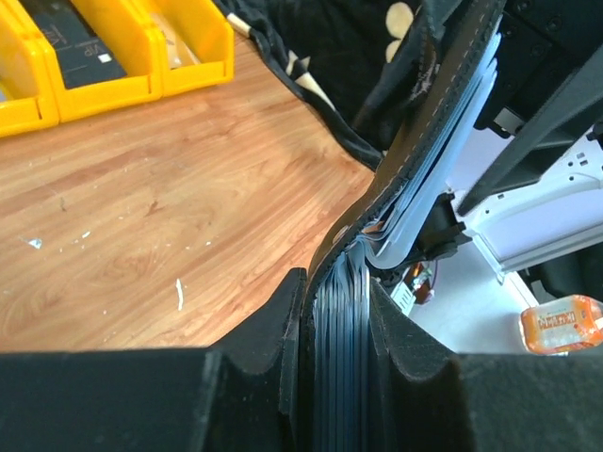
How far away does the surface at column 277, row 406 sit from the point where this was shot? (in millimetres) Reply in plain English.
71 mm, roughly.
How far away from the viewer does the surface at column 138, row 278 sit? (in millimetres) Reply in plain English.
I'd estimate 426 mm.
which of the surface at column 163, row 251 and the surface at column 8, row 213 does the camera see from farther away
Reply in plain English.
I'd go with the surface at column 163, row 251.
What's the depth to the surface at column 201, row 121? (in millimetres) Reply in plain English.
Roughly 555 mm.
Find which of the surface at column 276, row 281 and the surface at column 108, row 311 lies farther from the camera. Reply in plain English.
It's the surface at column 276, row 281.
